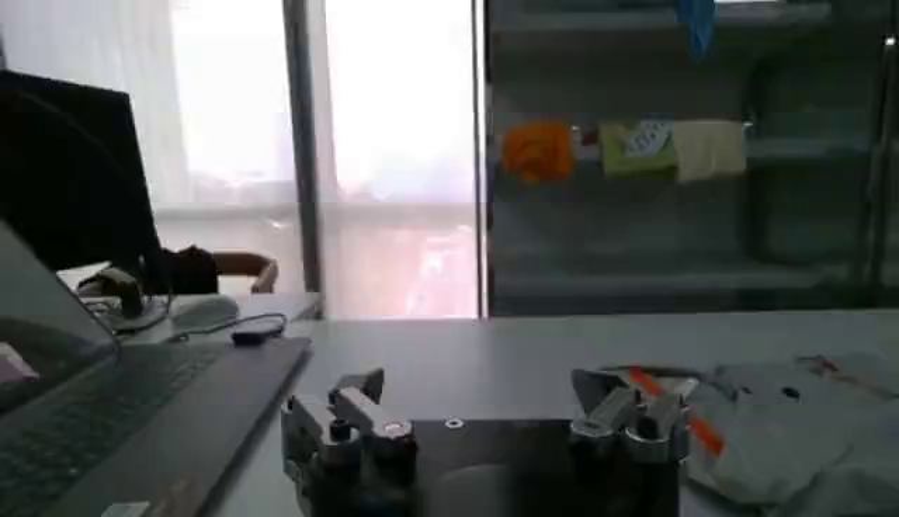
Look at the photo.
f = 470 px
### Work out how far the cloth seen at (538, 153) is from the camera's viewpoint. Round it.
The cloth seen at (538, 153) sits about 48 in away.

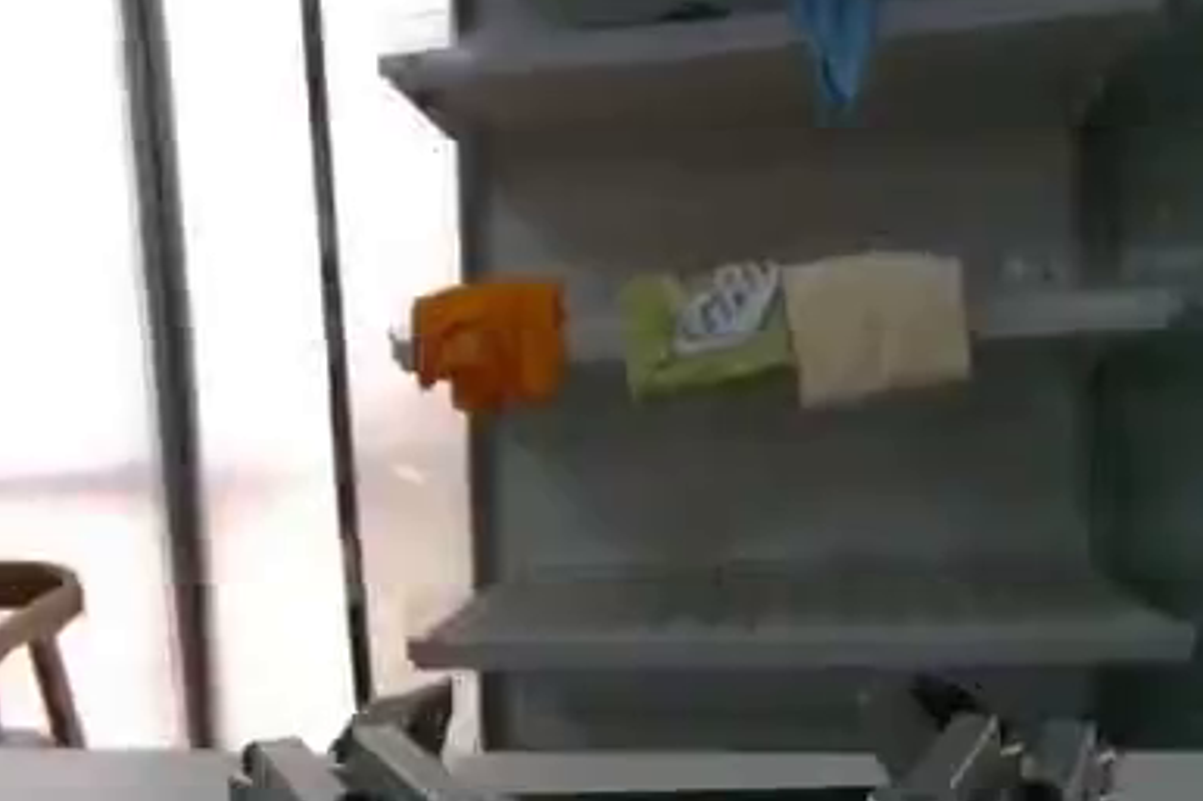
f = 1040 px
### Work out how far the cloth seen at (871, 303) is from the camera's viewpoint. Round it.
The cloth seen at (871, 303) sits about 45 in away.

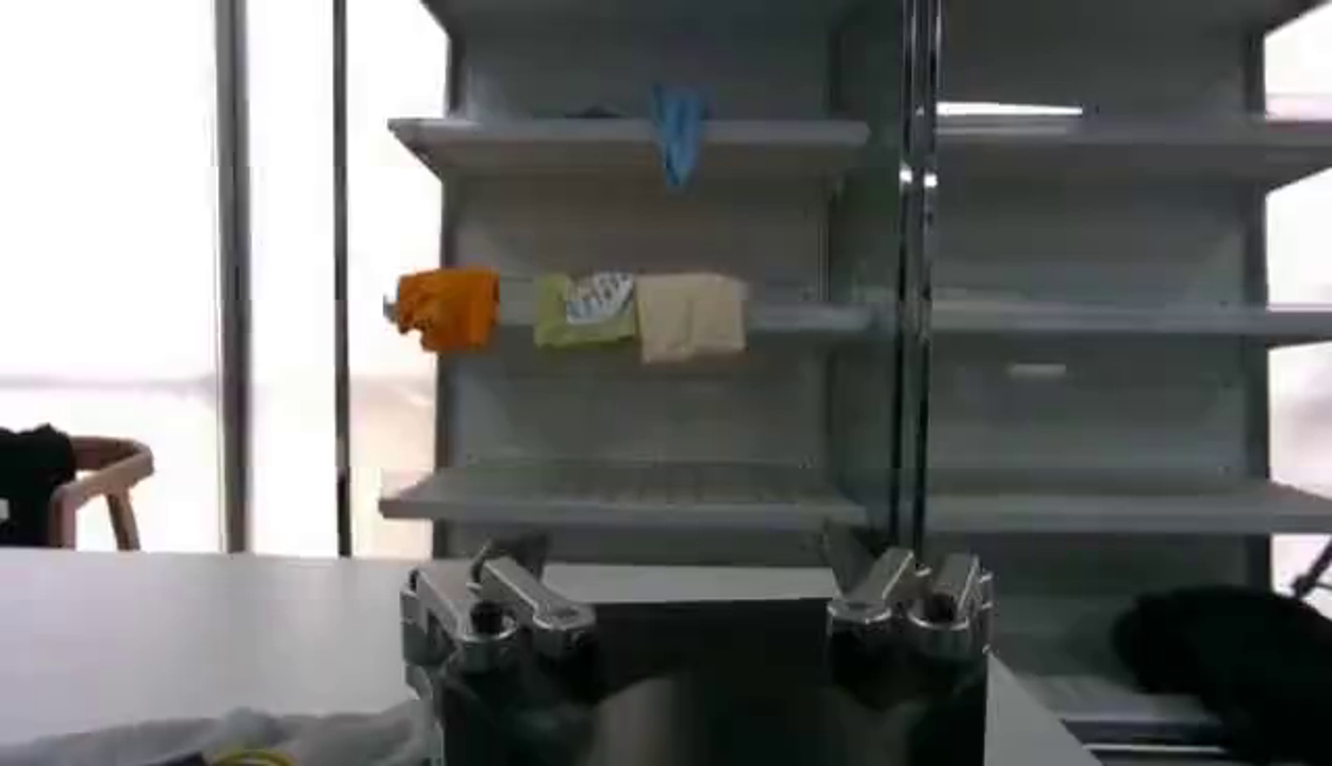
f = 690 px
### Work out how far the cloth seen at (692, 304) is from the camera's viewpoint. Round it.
The cloth seen at (692, 304) sits about 49 in away.

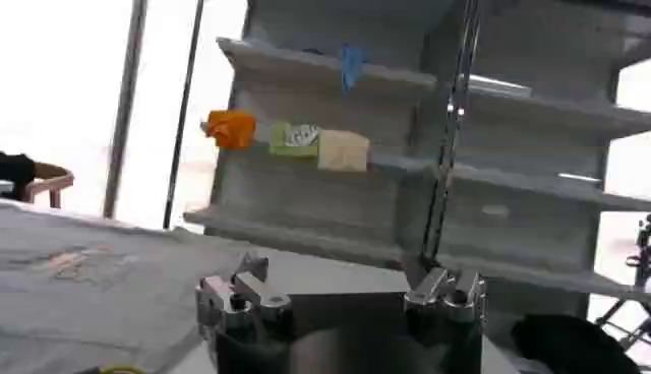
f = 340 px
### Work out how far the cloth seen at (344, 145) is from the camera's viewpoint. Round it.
The cloth seen at (344, 145) sits about 51 in away.

